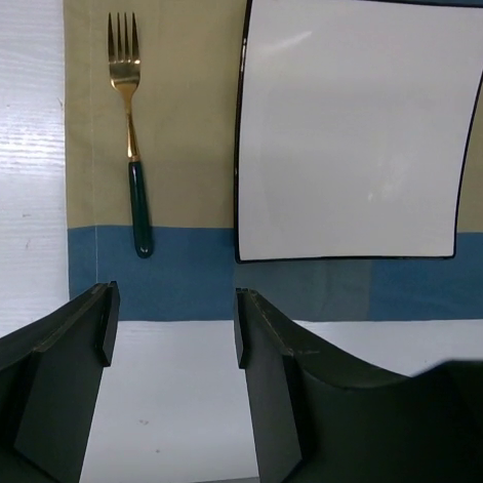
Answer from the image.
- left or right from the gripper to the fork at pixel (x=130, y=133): left
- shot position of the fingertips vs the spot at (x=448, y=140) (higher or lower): lower
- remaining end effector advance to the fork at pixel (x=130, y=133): 19.8 centimeters
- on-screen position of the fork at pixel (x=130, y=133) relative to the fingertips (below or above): above
